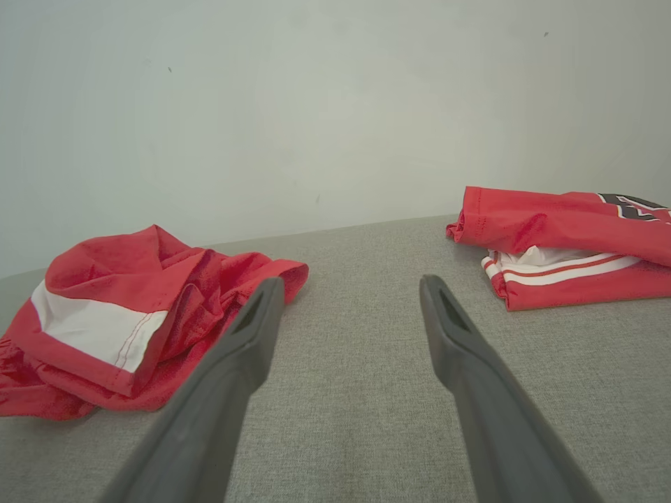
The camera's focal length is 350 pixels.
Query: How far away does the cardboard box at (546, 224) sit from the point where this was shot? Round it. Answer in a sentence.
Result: This photo doesn't show any cardboard box.
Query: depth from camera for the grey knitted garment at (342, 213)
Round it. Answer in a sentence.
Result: The camera can't see the grey knitted garment from here.
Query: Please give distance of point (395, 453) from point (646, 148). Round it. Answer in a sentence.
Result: My estimate is 0.66 m.
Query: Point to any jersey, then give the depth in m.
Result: (601, 245), 0.25 m
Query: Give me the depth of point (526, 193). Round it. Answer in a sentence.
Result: It's 0.35 m away.
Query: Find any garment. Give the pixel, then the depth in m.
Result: (126, 322), 0.24 m
